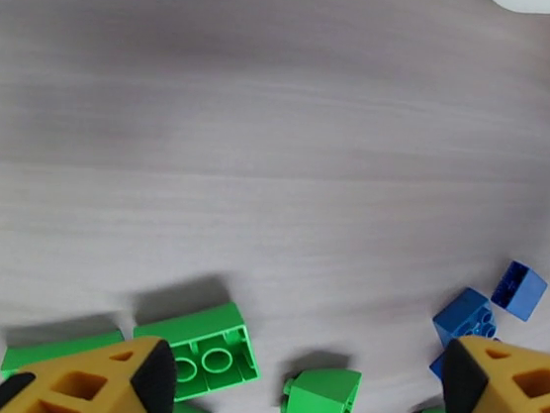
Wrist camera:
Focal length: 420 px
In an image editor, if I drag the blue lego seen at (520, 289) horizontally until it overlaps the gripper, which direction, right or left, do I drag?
left

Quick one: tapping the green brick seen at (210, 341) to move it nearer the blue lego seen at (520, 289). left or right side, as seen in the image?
left

